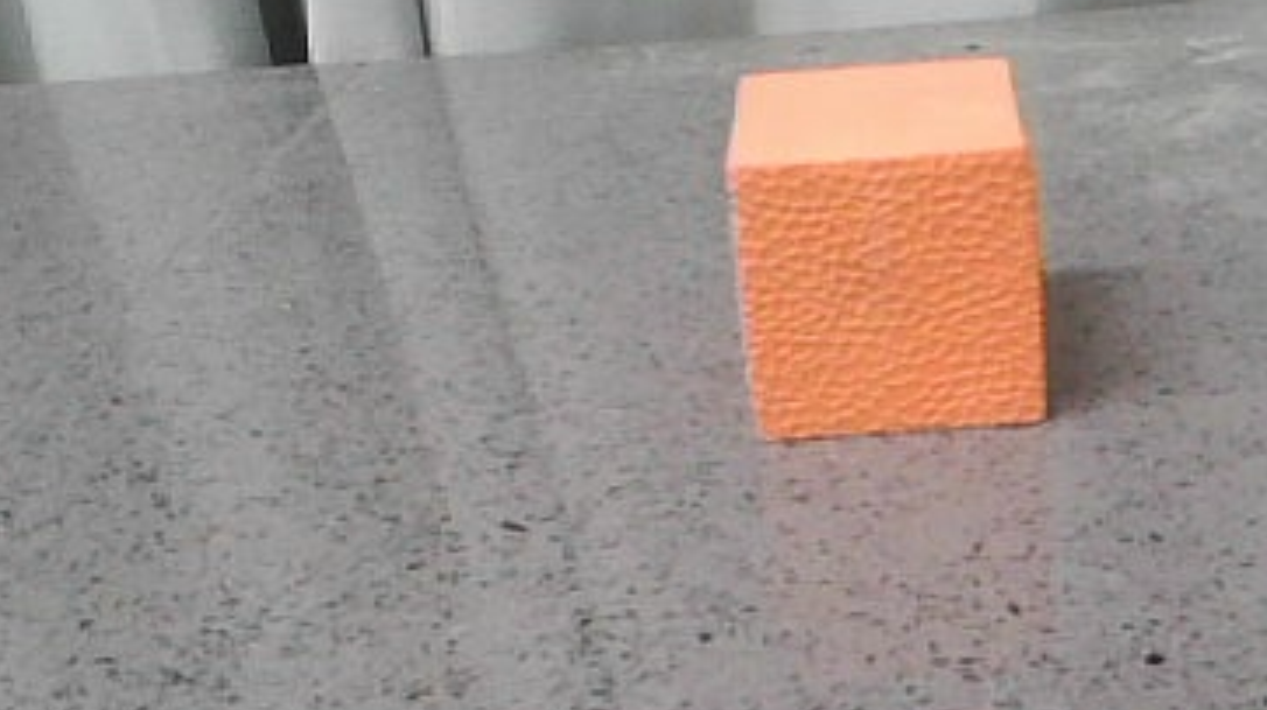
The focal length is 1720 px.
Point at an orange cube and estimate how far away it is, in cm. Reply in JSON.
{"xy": [880, 180], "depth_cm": 32.7}
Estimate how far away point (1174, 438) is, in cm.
34.3
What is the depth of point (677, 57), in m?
0.627
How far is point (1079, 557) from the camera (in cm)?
30.5
